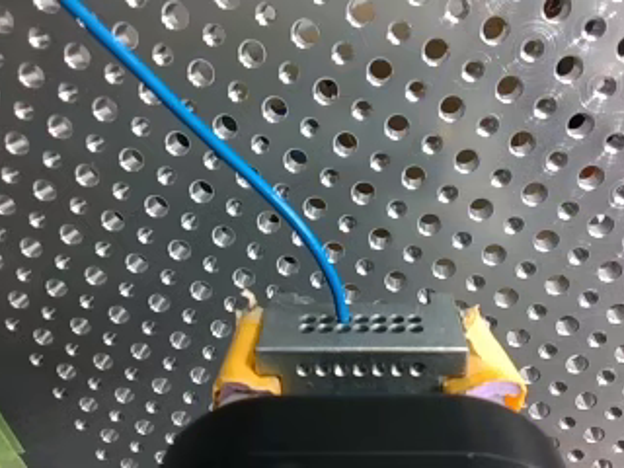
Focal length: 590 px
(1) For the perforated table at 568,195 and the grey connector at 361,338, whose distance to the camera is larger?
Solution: the perforated table
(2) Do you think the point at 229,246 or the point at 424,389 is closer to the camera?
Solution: the point at 424,389
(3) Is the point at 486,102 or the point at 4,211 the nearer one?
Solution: the point at 486,102
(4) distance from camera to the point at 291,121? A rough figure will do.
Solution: 9 in
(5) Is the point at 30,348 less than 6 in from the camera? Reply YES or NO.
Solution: NO
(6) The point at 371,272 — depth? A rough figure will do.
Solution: 9 in
